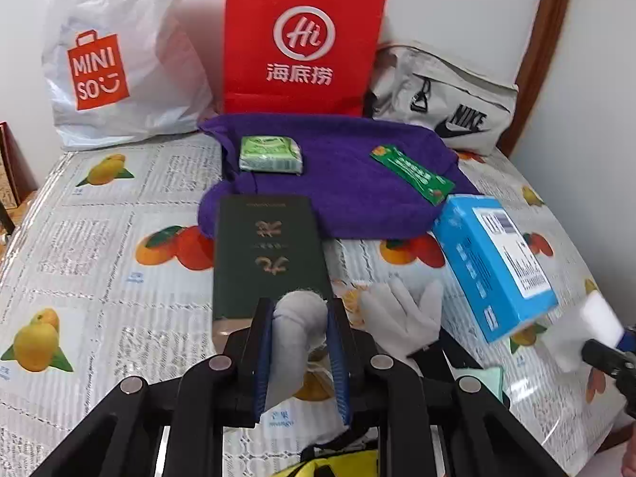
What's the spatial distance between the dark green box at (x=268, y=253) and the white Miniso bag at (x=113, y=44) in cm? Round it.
30 centimetres

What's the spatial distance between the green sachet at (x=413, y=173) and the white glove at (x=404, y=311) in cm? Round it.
23 centimetres

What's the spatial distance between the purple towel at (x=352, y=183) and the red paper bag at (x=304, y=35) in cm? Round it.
22 centimetres

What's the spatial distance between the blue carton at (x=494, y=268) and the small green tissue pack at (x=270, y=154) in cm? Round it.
27 centimetres

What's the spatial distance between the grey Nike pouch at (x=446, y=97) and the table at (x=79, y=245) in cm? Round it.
57 centimetres

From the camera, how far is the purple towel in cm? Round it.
36 centimetres

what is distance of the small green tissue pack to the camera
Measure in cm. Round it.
33 centimetres

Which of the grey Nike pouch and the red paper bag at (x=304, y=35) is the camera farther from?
The grey Nike pouch

